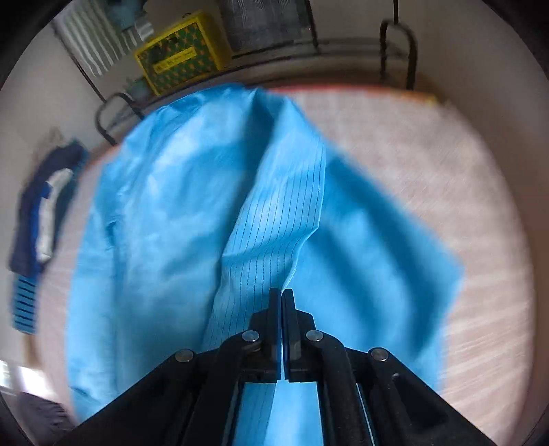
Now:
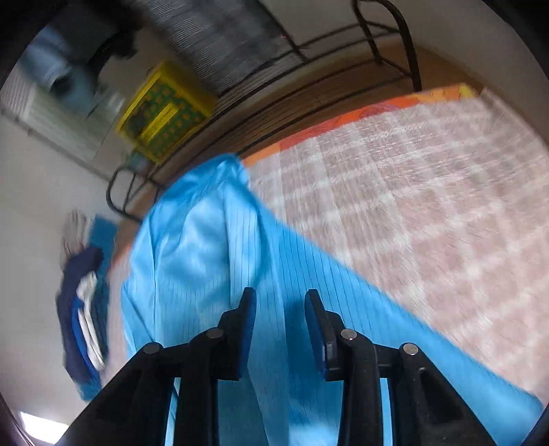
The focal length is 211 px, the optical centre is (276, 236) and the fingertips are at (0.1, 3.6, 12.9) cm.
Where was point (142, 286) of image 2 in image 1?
[128, 166]
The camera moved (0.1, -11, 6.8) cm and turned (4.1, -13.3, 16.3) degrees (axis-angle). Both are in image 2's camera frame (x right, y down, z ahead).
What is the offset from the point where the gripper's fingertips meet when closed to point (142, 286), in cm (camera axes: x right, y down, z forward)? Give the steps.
In image 1: (128, 166)
Lens distortion: too large to triangulate
Depth ≈ 24.9 cm
Right of the camera ≈ -19.1 cm
Down from the camera ≈ 7.1 cm
From the fingertips = (right, down, depth) − fingertips = (-19.1, 7.1, 24.9) − (0.1, 3.6, 12.9) = (-19.2, 3.5, 12.0) cm
Between the fingers? no
